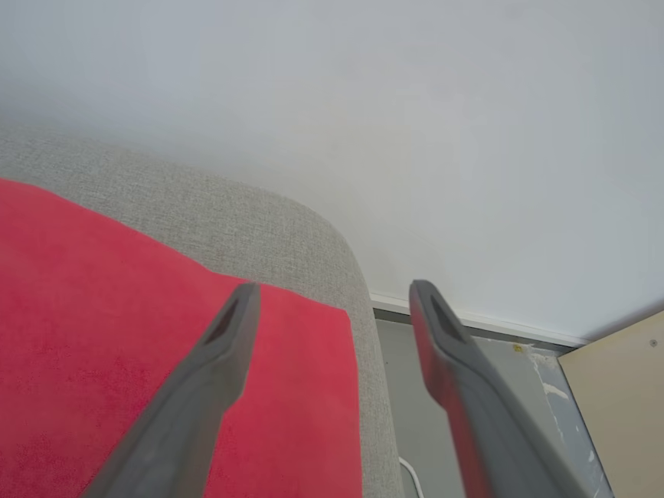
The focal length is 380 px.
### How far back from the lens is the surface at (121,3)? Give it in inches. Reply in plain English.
I'd say 11.3 in.

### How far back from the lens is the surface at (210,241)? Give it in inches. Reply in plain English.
I'd say 10.1 in.

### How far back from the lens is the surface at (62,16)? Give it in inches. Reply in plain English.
I'd say 11.5 in.

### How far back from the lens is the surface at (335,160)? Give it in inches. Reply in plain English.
I'd say 15.4 in.

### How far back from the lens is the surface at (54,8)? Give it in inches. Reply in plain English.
I'd say 11.3 in.

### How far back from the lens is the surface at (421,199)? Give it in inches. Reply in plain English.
I'd say 17.0 in.

